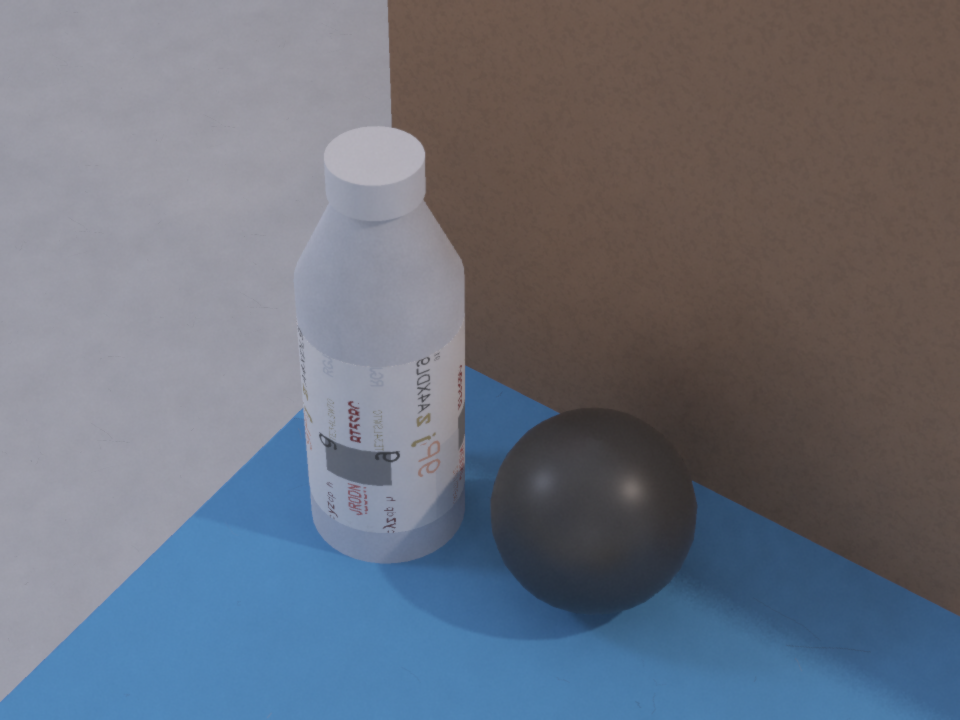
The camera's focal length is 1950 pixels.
Looking through the camera, the ball at x=593, y=511 is about 59.6cm away.
Of the two, the bottle at x=382, y=355 and the spot at x=468, y=391, the one nearest the camera is the bottle at x=382, y=355.
Of the spot at x=626, y=539 and the spot at x=70, y=18, the one farther from the camera is the spot at x=70, y=18.
The spot at x=141, y=234 is at a depth of 204.4cm.
